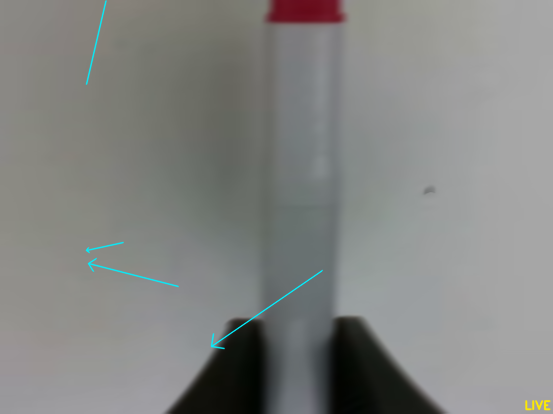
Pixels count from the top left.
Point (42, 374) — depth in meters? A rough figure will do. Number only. 0.16
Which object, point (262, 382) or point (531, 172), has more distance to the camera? point (531, 172)
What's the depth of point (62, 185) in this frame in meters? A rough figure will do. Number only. 0.13
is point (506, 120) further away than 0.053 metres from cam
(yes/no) Yes
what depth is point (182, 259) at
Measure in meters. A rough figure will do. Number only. 0.14
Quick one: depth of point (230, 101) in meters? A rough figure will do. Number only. 0.13
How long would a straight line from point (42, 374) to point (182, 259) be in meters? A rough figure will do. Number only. 0.06
